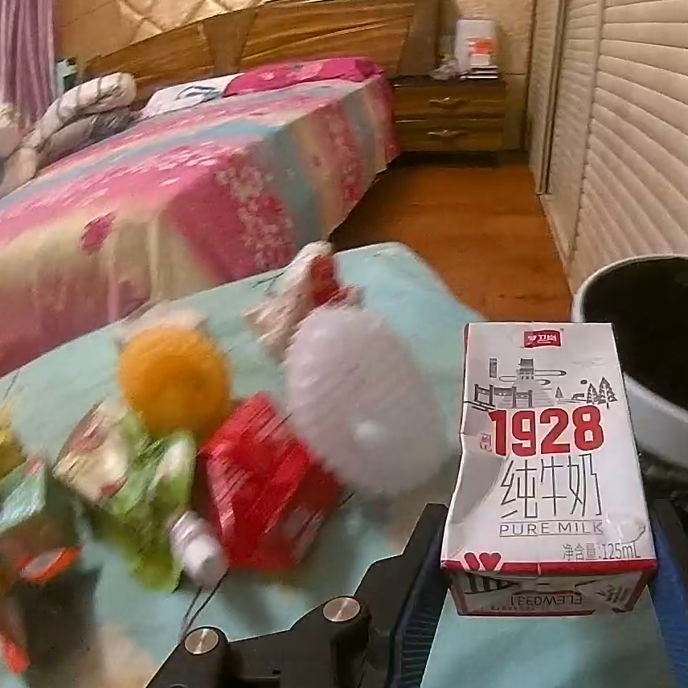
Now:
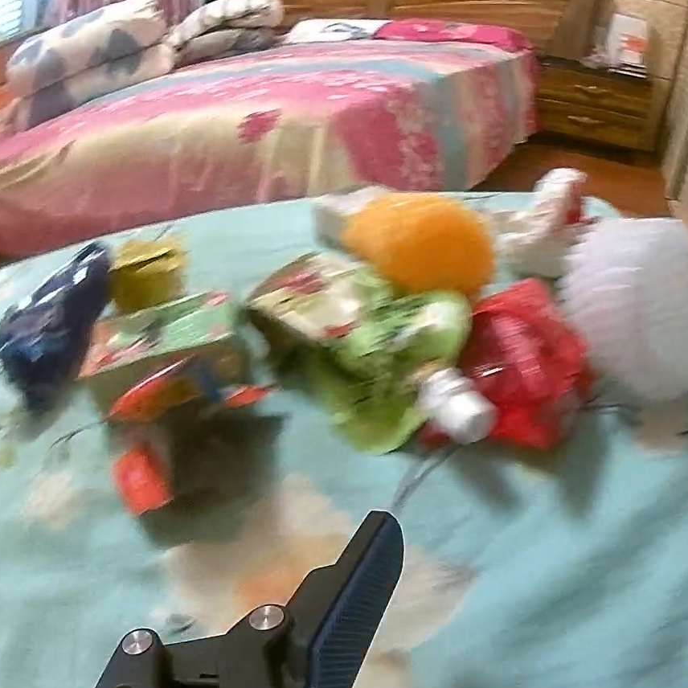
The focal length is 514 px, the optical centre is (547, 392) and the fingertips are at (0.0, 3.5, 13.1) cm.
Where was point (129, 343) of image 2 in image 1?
out of view
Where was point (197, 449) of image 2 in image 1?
[36, 615]
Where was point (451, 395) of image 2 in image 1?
[187, 542]
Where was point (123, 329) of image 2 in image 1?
out of view
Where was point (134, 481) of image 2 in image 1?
[8, 647]
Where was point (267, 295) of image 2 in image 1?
[64, 458]
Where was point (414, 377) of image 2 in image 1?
[167, 524]
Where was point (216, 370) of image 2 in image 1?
[41, 539]
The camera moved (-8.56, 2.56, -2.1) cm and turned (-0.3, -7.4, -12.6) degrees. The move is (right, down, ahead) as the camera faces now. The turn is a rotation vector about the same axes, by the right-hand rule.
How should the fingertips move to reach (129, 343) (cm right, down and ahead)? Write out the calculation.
Match in image 1: out of view, so can't triangulate
Depth ~ 18.5 cm
Right of the camera ~ -20.2 cm
Down from the camera ~ -2.4 cm
Offset = (right, down, depth) - fingertips = (-20.2, -2.4, 18.5) - (0.0, 3.5, 13.1) = (-20.2, -5.9, 5.4) cm
Is that point where the fingertips would close? no
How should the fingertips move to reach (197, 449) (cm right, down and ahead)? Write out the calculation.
Match in image 1: (36, 615)
Lens distortion: too large to triangulate
Depth ~ 18.5 cm
Right of the camera ~ -15.3 cm
Down from the camera ~ 2.5 cm
Offset = (right, down, depth) - fingertips = (-15.3, 2.5, 18.5) - (0.0, 3.5, 13.1) = (-15.3, -1.0, 5.4) cm
Is that point where the fingertips would close? no
